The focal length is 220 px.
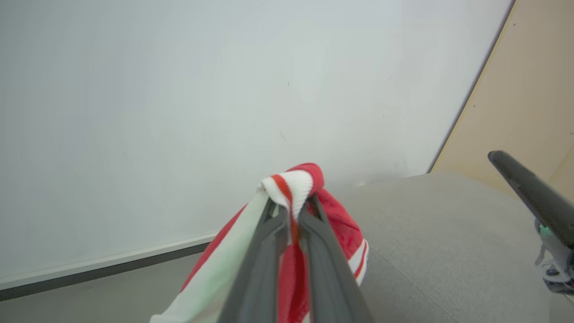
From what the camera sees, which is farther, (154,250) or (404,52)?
(404,52)

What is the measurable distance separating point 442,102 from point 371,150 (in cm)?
61.0

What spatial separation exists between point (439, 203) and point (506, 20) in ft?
4.163

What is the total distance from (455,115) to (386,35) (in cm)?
102.5

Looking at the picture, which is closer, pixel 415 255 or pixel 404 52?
pixel 415 255

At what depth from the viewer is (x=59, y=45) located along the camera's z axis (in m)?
0.363

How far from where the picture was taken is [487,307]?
15.16 inches

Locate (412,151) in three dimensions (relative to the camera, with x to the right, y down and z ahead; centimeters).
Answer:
(78.2, -12.2, 135.0)

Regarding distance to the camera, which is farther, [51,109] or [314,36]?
[314,36]

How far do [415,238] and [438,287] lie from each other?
0.122m

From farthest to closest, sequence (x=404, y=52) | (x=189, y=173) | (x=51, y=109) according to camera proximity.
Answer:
1. (x=404, y=52)
2. (x=189, y=173)
3. (x=51, y=109)

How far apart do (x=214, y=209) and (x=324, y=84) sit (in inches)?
22.07

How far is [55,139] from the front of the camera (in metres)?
0.415

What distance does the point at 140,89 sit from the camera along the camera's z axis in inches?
18.27

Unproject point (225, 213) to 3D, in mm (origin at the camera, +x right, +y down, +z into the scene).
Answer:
(-212, 145, 753)

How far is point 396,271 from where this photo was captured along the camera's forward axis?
45.4cm

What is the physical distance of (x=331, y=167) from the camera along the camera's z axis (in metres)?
0.969

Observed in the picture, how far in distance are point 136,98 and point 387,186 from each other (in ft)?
2.549

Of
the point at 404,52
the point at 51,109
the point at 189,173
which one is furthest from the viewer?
the point at 404,52

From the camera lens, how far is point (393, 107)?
1.021m

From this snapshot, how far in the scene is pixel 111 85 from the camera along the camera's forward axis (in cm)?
43.3

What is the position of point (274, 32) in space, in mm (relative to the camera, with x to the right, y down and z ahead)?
(-34, -370, 571)

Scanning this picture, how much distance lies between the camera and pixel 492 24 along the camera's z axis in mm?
1165
